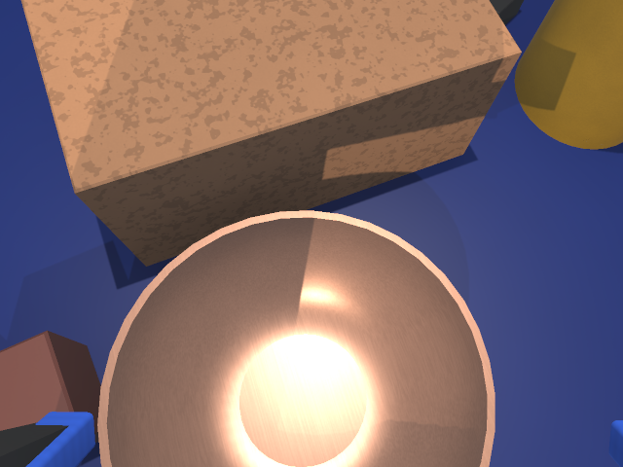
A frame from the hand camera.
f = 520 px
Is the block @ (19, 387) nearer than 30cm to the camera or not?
Yes
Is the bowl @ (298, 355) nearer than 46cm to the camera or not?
Yes
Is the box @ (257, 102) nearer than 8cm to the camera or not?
No
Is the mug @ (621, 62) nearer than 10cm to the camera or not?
No
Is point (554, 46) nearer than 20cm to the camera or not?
No
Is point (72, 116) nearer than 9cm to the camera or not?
No
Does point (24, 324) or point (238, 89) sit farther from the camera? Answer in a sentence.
Point (24, 324) is deeper.
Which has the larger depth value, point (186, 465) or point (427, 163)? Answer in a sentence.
The more distant is point (427, 163).
